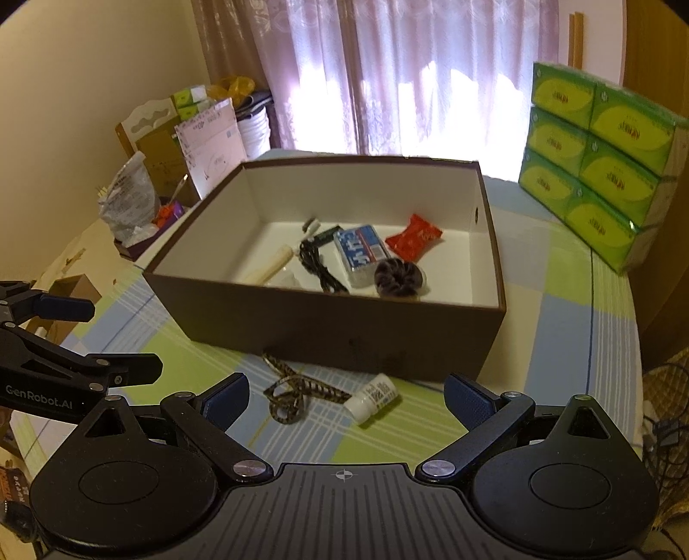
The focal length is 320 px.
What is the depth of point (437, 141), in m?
1.239
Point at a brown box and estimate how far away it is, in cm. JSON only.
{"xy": [257, 210], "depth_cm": 47.3}
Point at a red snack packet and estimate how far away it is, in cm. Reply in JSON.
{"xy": [408, 244], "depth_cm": 39.3}
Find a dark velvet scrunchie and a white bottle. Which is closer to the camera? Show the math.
Dark velvet scrunchie: at (398, 278), depth ≈ 34.3 cm
White bottle: at (377, 393), depth ≈ 26.4 cm
Compare the depths: 26.4 < 34.3
Answer: white bottle
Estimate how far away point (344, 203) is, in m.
0.436
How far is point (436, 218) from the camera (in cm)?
41.6
